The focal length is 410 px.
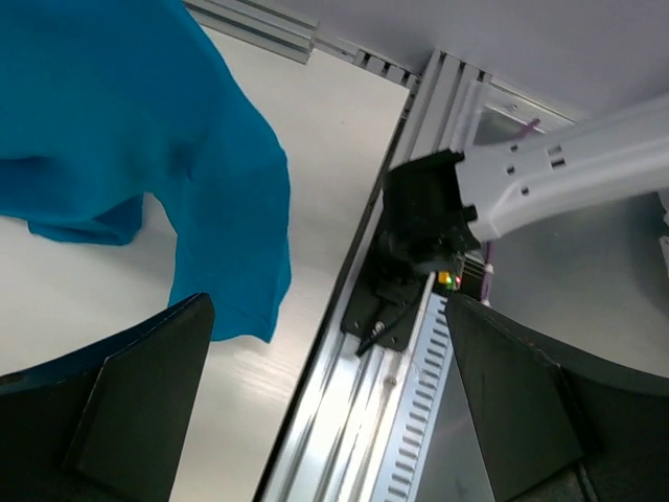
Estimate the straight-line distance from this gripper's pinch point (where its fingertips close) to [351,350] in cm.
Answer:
26.4

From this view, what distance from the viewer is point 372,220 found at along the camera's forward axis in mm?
454

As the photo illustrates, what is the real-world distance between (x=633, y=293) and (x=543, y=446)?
1.692 ft

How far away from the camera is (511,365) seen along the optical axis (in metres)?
0.100

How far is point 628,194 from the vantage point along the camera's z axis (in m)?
0.265

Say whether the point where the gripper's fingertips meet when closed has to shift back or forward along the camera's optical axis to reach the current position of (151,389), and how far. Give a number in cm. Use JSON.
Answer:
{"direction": "back", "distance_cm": 4.8}

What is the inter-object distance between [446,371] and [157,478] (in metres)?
0.352

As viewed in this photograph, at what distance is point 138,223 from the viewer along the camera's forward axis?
1.305 ft

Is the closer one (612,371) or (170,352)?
(612,371)

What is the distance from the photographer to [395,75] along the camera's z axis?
1.828 feet

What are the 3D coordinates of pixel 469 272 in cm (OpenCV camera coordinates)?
(15.0, 2.0, 45.7)

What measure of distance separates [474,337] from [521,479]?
1.64 inches

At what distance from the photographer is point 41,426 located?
6.4 cm

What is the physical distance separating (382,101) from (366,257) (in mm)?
218

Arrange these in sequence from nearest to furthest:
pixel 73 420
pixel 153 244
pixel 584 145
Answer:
pixel 73 420
pixel 584 145
pixel 153 244

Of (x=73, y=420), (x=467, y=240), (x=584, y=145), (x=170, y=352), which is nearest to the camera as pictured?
(x=73, y=420)

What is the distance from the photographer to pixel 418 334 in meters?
0.420

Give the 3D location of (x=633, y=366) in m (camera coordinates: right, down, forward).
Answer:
(0.338, 0.127, 0.457)

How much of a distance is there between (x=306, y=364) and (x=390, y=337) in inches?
3.43

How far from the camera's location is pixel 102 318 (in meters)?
0.369

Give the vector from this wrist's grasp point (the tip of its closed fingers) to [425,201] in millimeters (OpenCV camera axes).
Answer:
(70, -60, 160)

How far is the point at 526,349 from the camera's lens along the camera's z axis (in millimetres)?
94

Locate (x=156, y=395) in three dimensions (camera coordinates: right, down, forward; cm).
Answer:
(-4.6, 3.6, 10.4)

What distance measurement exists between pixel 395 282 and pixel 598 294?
0.259 metres

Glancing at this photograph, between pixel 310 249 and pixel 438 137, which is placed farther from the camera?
pixel 438 137

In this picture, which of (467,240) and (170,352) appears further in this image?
(467,240)

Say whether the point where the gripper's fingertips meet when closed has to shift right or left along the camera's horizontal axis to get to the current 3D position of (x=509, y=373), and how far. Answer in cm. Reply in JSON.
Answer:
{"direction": "right", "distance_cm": 4.5}
